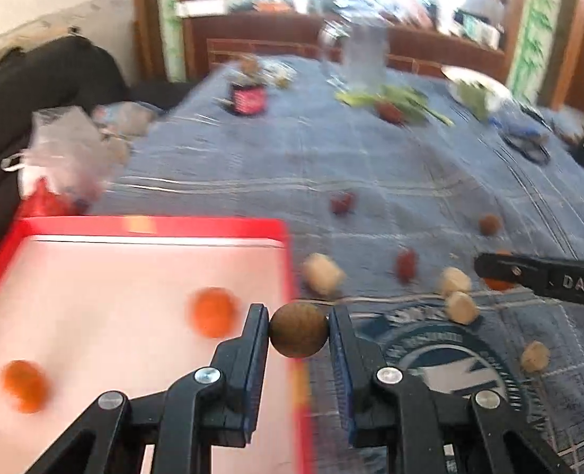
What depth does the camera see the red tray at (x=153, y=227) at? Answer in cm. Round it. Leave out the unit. 26
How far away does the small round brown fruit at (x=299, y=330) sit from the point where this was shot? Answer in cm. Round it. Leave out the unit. 12
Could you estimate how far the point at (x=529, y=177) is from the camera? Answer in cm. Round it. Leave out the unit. 37
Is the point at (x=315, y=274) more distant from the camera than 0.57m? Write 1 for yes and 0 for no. 0
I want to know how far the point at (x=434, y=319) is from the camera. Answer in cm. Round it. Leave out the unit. 23
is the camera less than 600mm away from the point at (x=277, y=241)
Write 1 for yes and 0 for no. 1
